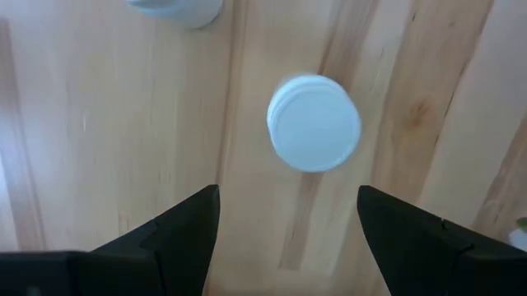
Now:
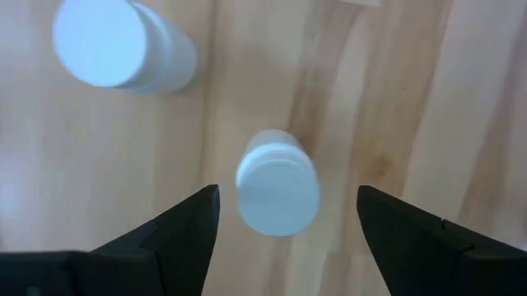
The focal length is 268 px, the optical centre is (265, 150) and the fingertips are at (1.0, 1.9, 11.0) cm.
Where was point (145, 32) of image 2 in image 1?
out of view
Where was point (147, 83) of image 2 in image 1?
[168, 7]
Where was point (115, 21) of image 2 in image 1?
out of view
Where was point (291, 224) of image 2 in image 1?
[325, 160]
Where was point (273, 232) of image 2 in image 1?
[303, 167]
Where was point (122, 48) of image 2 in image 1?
out of view
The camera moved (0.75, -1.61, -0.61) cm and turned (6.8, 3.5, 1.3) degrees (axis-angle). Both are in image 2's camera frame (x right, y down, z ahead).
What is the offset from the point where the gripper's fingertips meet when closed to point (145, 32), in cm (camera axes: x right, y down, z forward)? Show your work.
In image 1: out of view, so can't triangulate
Depth ≈ 10.6 cm
Right of the camera = (x − centre x) × depth ÷ focal length = (145 − 265) × 10.6 ÷ 268 = -4.7 cm
Down from the camera = (y − centre y) × depth ÷ focal length = (32 − 150) × 10.6 ÷ 268 = -4.7 cm
Offset = (right, down, depth) − fingertips = (-4.7, -4.7, 10.6) − (1.0, 1.9, 11.0) = (-5.7, -6.6, -0.4) cm
Between the fingers? no
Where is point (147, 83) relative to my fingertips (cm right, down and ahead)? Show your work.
In image 1: (168, 7)
Lens distortion: small
Corrected for the turn = (168, 7) rotated by (-6.8, -3.5, -1.3) degrees = (152, 45)
Parallax in y = 45 − 83 = -38 px
Pixels from centre = 45 − 150 = -105 px
Depth = (focal length × move down − pixels from centre × move ahead) ÷ parallax = (268 × (-1.61) − (-105) × (-0.61)) ÷ (-38) = (-431.48 − 64.05) ÷ (-38) = -495.53 ÷ (-38) = 13.0 cm
Right of the camera = (x − centre x) × depth ÷ focal length = (147 − 265) × 13.0 ÷ 268 = -5.7 cm
Down from the camera = (y − centre y) × depth ÷ focal length = (83 − 150) × 13.0 ÷ 268 = -3.2 cm
Offset = (right, down, depth) − fingertips = (-5.7, -3.2, 13.0) − (1.0, 1.9, 11.0) = (-6.7, -5.1, 2.0) cm
Between the fingers? no
